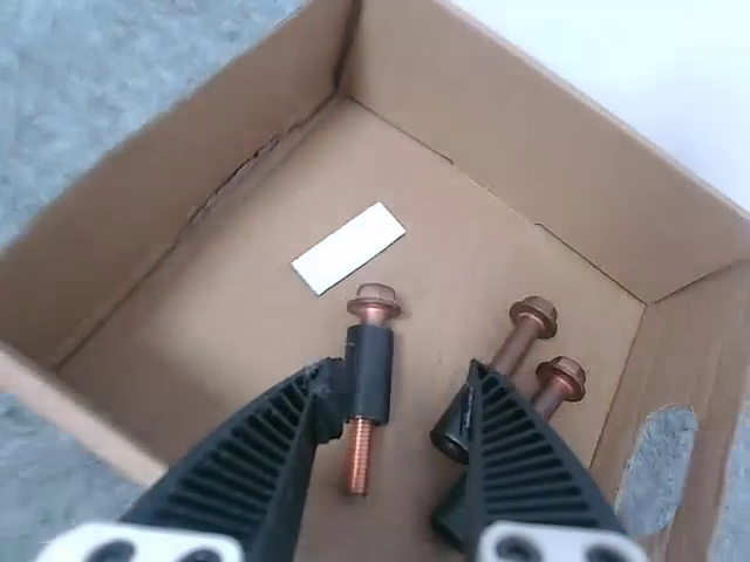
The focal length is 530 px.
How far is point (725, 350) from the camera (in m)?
0.189
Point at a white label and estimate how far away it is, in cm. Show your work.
Position in the image: (349, 248)
Endpoints: (336, 230), (361, 266)
Size in the image = sqrt((361 - 336)**2 + (266 - 230)**2) = 44 px
Physical size ~ 1.8 cm
Depth = focal length * physical size / size in the image = 530 * 1.8 / 44 = 21.7 cm
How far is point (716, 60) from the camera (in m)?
0.192
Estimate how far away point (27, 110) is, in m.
0.201
